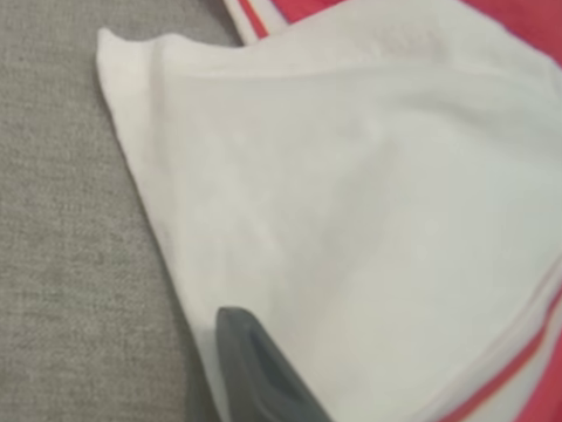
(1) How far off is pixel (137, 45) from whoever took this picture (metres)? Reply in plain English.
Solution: Somewhere near 0.153 meters.
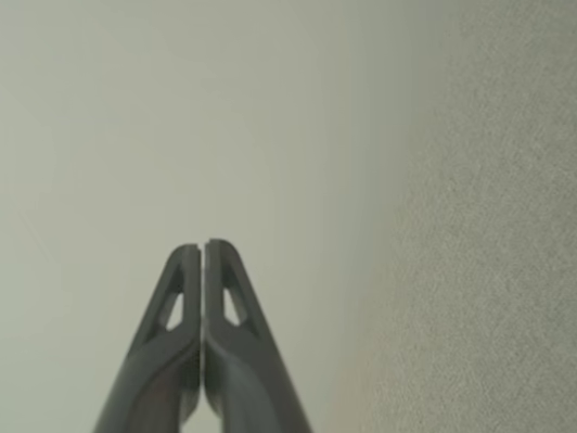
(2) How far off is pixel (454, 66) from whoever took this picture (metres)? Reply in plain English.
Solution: Somewhere near 0.332 meters.
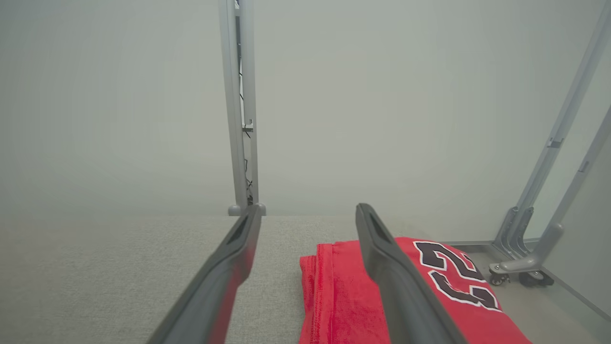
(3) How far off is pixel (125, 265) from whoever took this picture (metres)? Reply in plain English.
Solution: Somewhere near 0.312 meters.
